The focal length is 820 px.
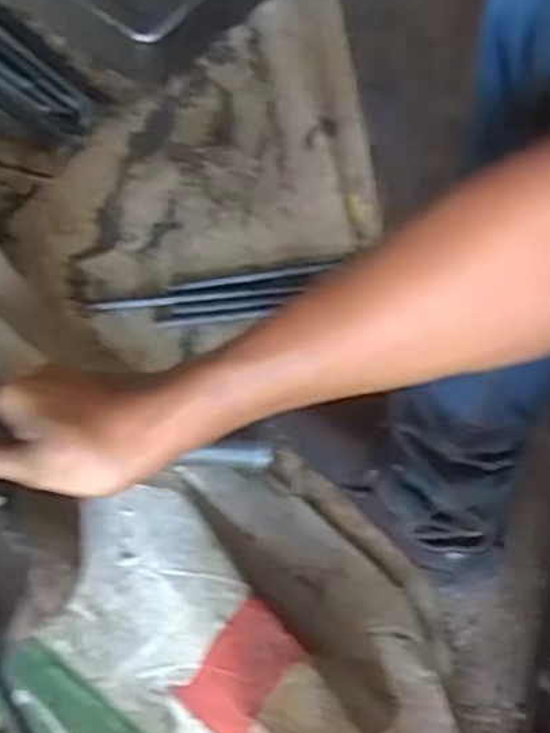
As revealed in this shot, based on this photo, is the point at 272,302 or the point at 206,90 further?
the point at 206,90

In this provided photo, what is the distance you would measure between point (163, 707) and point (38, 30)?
2.689 feet

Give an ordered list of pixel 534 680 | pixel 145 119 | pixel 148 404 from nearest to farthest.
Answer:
pixel 148 404
pixel 534 680
pixel 145 119

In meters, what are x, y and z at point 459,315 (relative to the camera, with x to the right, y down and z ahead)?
(0.079, -0.022, 0.351)

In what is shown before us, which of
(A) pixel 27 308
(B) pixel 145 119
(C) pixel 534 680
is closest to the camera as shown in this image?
(C) pixel 534 680

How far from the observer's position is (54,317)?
82.6cm

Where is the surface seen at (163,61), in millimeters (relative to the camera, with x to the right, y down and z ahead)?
(-132, -359, 988)

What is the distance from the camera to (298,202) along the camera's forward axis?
2.920ft

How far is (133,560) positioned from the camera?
0.704 m

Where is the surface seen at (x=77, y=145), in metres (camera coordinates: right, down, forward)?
(-0.221, -0.247, 0.936)

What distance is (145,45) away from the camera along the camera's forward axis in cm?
95.7

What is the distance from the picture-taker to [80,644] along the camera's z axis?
0.682 metres

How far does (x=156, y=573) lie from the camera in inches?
27.22

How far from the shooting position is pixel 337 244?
0.857 metres

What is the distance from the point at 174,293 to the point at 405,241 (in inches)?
20.00

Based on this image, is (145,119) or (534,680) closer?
(534,680)

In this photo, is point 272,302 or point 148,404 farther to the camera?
point 272,302

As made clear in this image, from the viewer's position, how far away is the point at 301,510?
725 mm

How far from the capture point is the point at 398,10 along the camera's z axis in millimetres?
1117

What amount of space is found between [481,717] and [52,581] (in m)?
0.365

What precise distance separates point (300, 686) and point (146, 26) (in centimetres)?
72.7

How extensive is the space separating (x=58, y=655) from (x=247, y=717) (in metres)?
0.178

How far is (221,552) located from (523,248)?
16.76 inches
